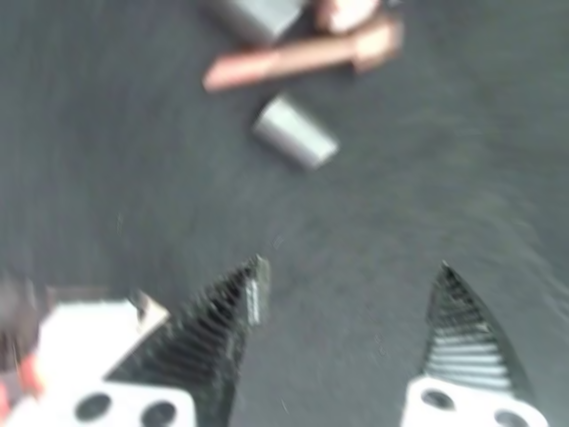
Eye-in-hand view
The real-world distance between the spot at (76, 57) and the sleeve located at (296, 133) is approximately 10.5 centimetres.
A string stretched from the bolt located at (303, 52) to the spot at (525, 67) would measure 9.9 centimetres.
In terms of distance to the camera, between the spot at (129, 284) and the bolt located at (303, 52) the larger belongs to the spot at (129, 284).
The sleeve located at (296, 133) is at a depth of 19.3 centimetres.
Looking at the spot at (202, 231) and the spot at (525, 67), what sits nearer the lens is the spot at (525, 67).
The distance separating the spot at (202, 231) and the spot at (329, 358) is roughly 12.4 centimetres.
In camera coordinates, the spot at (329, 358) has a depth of 26.9 centimetres.
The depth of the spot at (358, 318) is 25.2 centimetres.
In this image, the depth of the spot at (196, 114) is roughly 19.3 centimetres.
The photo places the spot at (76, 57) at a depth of 18.3 centimetres.
